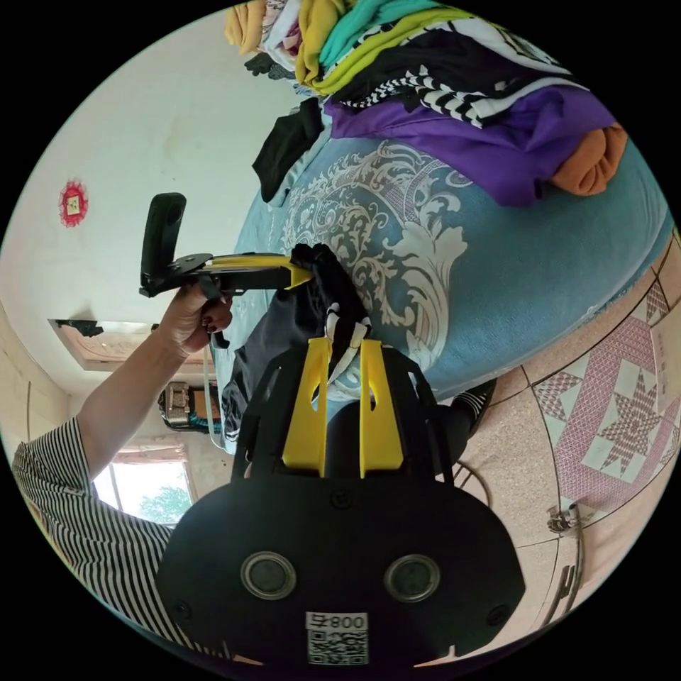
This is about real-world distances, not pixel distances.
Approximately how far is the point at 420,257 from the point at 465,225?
2.20 inches

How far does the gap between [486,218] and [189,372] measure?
316.3 cm

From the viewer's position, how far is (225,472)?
9.148 feet

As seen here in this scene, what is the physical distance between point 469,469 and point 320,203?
3.345 ft

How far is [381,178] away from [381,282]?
16.7cm

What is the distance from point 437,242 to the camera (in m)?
0.165

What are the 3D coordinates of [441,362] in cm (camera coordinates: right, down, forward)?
(9.7, 1.5, 18.6)

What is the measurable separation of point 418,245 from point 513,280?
0.099 meters

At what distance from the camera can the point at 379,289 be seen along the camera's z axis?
0.221 meters

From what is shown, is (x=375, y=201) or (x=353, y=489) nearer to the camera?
(x=353, y=489)

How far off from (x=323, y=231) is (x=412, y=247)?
0.670 feet

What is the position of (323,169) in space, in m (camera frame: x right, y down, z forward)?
(-0.045, -0.397, 0.341)

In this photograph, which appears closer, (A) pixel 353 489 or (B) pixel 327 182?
(A) pixel 353 489

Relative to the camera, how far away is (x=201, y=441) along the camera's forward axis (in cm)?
276.9

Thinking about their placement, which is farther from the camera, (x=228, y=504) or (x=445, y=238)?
(x=445, y=238)

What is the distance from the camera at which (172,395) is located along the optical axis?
7.100 feet

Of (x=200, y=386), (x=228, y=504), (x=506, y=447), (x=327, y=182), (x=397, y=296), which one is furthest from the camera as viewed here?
(x=200, y=386)

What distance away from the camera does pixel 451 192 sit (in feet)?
0.478

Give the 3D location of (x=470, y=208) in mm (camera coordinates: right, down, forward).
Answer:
(115, -126, 133)

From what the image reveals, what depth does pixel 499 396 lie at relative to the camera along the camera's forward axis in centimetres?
58.7

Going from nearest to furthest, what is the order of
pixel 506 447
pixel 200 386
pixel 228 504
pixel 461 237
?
pixel 228 504
pixel 461 237
pixel 506 447
pixel 200 386

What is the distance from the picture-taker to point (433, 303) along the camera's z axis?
17.3 cm

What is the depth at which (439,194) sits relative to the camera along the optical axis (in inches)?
6.17
